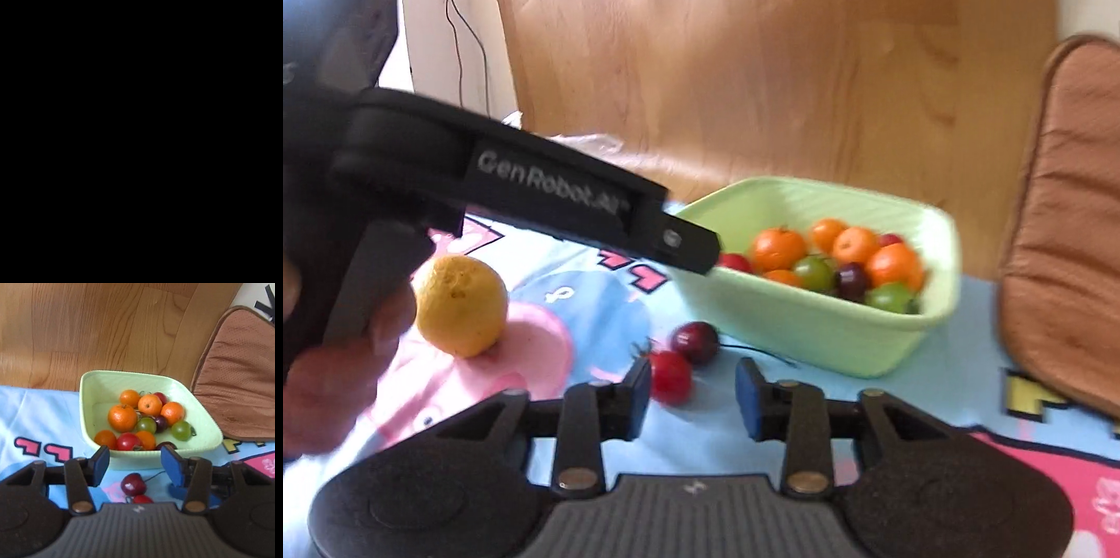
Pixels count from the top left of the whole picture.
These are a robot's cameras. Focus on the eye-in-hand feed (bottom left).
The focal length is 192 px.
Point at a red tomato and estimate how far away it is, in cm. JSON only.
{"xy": [128, 441], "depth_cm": 20.7}
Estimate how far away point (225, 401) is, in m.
0.416
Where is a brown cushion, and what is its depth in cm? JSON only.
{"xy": [249, 383], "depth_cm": 43.8}
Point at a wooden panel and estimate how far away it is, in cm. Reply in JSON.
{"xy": [83, 306], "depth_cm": 27.3}
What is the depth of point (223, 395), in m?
0.422
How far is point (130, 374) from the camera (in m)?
0.319
